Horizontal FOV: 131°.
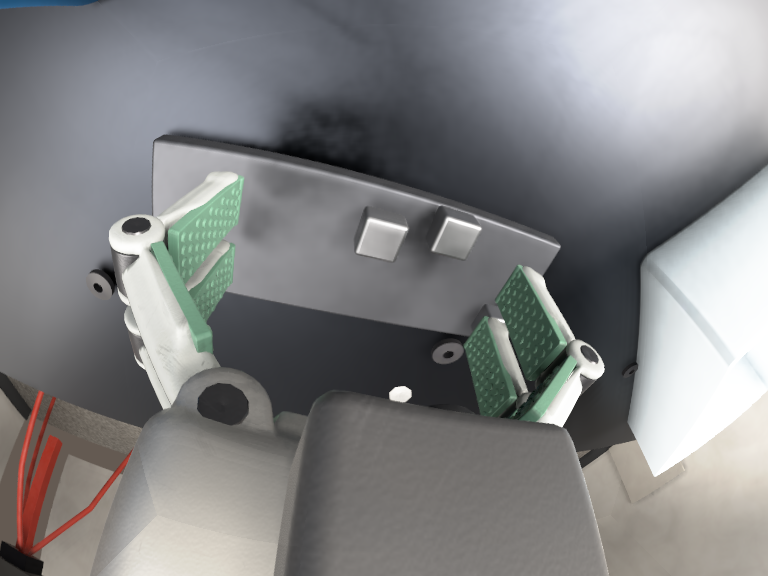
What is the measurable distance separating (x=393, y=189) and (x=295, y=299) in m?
0.080

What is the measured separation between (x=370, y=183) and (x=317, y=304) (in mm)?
74

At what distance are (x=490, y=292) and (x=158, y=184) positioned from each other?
18.7 cm

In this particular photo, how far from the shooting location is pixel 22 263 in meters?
0.146

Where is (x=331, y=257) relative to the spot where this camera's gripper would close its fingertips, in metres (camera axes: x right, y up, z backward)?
(-0.020, 0.009, -0.029)

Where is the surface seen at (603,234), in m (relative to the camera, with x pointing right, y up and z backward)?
(0.144, 0.035, -0.186)

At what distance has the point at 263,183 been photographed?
0.450 ft

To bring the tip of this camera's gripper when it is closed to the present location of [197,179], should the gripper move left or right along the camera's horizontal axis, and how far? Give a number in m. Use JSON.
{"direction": "left", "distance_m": 0.079}

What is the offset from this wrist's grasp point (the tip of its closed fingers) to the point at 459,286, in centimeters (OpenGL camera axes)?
(4.8, -0.6, -4.9)

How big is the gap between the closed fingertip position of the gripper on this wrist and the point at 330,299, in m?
0.053

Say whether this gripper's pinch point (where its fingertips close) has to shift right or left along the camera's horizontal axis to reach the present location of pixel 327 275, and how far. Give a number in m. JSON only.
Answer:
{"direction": "left", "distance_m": 0.023}

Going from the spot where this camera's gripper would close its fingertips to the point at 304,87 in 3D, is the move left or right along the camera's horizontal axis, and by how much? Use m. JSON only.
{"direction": "left", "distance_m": 0.028}

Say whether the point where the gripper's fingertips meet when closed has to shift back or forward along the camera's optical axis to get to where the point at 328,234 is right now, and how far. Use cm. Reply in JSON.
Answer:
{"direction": "forward", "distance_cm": 2.1}

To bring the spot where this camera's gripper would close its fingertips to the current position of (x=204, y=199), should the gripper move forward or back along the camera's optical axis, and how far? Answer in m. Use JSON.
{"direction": "back", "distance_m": 0.047}

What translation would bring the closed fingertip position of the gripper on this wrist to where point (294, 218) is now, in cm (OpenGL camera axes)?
(-3.6, 2.6, -1.4)

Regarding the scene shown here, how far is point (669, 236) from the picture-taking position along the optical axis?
19.2 cm

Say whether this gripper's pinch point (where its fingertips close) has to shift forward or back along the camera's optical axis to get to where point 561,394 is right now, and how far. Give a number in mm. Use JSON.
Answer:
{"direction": "back", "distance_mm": 60}

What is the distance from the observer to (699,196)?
171 mm

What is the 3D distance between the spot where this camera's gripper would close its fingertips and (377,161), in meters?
0.054

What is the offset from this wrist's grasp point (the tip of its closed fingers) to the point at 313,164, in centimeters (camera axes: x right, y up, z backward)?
(-2.5, 4.8, -0.4)
